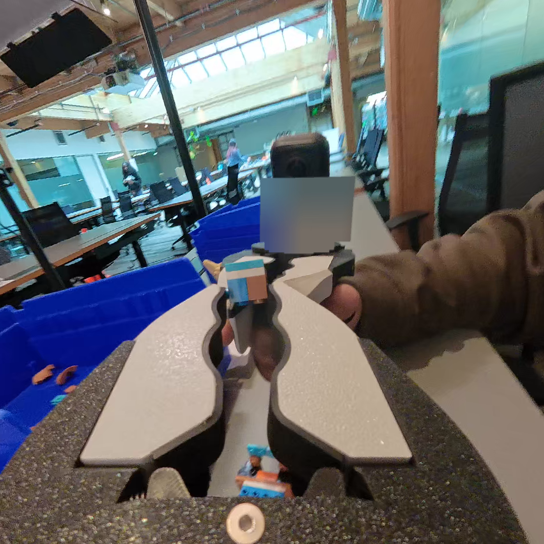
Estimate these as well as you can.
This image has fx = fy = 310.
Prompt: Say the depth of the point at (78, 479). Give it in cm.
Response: That's 5.2 cm.

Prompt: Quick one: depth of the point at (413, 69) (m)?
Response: Maybe 1.465 m.

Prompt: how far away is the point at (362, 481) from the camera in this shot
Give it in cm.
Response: The camera is 5.7 cm from the point at (362, 481).

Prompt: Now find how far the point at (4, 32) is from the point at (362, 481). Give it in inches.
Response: Roughly 33.9 in in a straight line.

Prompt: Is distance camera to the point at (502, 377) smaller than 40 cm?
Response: yes

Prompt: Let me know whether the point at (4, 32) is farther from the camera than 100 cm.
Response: no

